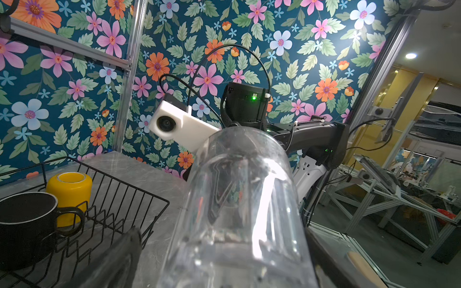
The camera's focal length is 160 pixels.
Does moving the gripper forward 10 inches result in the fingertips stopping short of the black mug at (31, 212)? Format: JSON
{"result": false}
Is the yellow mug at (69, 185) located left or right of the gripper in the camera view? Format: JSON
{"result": "left"}
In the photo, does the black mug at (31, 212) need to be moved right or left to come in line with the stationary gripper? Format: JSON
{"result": "right"}
